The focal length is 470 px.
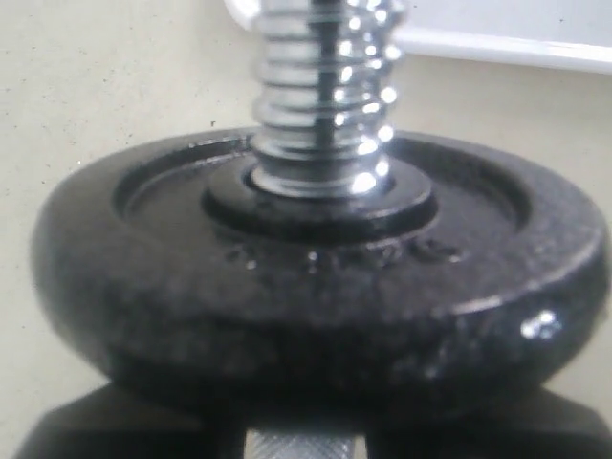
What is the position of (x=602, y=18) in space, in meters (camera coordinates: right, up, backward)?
(0.174, 0.111, -0.277)

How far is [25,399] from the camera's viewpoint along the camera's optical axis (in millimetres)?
248

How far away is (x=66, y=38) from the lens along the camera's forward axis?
0.301 metres

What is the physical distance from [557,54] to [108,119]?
0.869ft

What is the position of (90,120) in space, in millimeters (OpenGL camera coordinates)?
(-129, 53, -285)

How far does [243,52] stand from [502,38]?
6.02 inches

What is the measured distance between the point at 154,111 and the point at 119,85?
3.0cm

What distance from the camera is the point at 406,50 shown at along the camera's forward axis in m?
0.278

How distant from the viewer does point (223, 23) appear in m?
0.295

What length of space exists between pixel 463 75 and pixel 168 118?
17.4 cm

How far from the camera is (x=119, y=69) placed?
293 millimetres

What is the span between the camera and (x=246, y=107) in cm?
28.0

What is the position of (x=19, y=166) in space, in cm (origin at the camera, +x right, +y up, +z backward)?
(-16.8, 2.5, -28.1)

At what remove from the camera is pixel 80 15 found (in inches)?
12.00

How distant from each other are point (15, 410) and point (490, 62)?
0.320m

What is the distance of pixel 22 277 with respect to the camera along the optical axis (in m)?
0.264

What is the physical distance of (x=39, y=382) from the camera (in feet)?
0.817

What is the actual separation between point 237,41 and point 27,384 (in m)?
0.225
